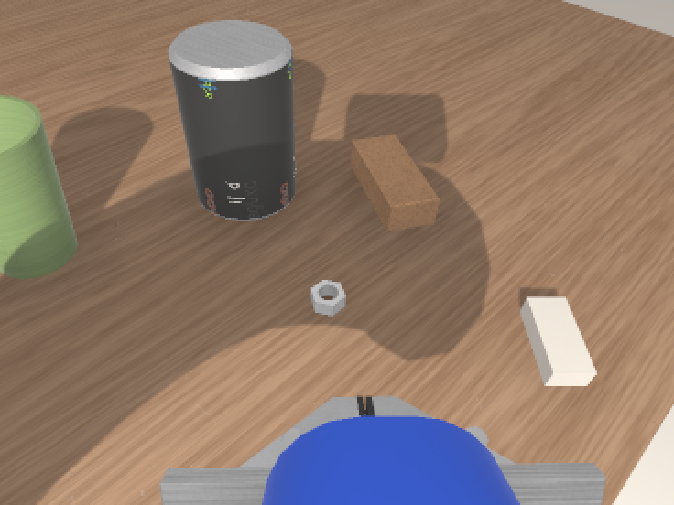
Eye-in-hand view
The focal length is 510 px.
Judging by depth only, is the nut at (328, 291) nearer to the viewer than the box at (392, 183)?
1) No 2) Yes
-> 2) Yes
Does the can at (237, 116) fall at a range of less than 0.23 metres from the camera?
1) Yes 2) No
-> 2) No
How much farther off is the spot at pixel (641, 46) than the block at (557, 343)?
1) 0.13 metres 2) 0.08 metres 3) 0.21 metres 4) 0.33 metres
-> 4) 0.33 metres
